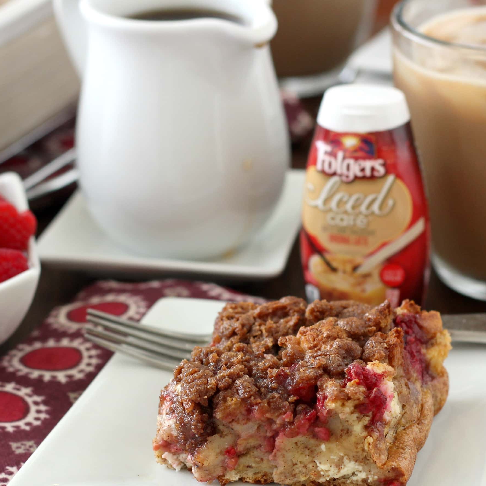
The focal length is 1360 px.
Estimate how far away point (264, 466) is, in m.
0.43
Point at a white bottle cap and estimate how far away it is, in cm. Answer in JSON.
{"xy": [363, 109], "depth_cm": 49.2}
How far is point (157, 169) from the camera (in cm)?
55.2
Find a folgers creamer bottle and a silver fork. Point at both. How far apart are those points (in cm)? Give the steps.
Folgers creamer bottle: pixel (364, 200), depth: about 50.4 cm
Silver fork: pixel (458, 327), depth: about 49.5 cm
Difference across the image: about 5.7 cm
Depth difference = 50.4 - 49.5 = 0.9 cm
Total distance = sqrt(difference across the image^2 + depth difference^2) = sqrt(5.7^2 + 0.9^2) = 5.8 cm
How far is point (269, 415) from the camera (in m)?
0.43
